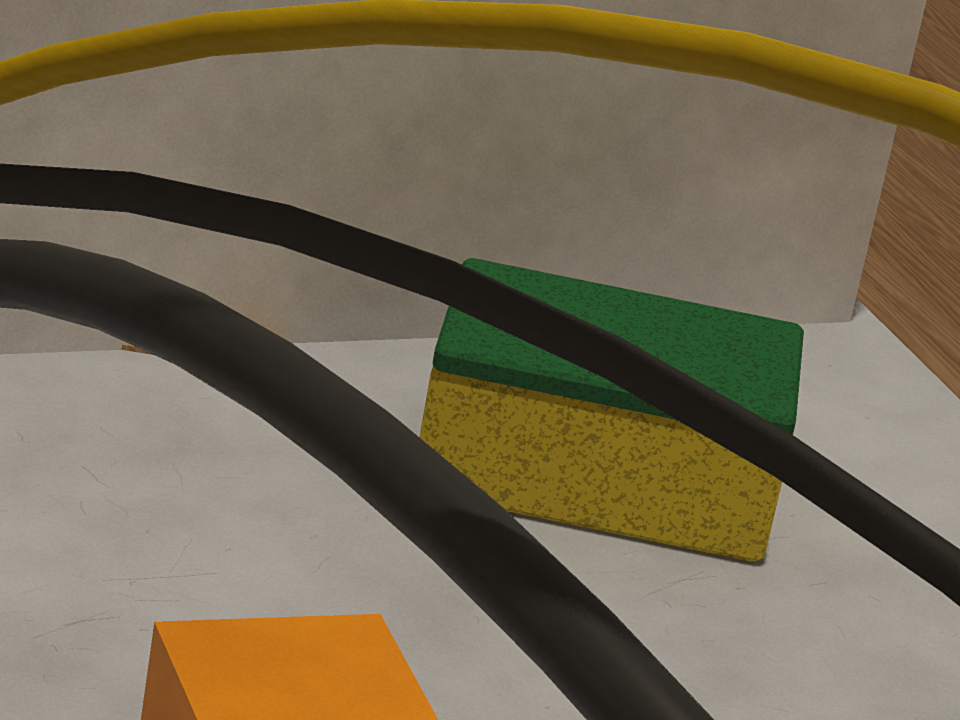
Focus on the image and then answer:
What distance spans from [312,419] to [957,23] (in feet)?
10.207

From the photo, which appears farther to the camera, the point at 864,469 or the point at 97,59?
the point at 864,469

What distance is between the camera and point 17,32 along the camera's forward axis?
80.7cm

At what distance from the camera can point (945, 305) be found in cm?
287.6

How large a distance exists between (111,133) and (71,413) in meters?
0.071

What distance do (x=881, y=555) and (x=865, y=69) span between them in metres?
0.428

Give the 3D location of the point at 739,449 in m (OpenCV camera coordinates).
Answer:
(0.034, 0.012, 0.436)

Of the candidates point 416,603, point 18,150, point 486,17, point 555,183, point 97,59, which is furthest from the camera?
point 555,183

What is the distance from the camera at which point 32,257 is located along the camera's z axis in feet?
1.879

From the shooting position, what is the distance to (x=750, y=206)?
91.8 centimetres

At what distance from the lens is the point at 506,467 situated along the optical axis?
811mm

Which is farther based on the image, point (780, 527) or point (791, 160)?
point (791, 160)

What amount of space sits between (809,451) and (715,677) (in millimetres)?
337

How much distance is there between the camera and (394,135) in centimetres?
86.3

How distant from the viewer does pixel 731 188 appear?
91.2cm

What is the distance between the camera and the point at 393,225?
0.876 m

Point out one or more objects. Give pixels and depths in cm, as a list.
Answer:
- sponge (603, 433): 80.3 cm

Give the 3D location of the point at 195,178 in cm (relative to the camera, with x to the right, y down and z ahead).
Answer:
(-7.3, -4.6, 84.6)
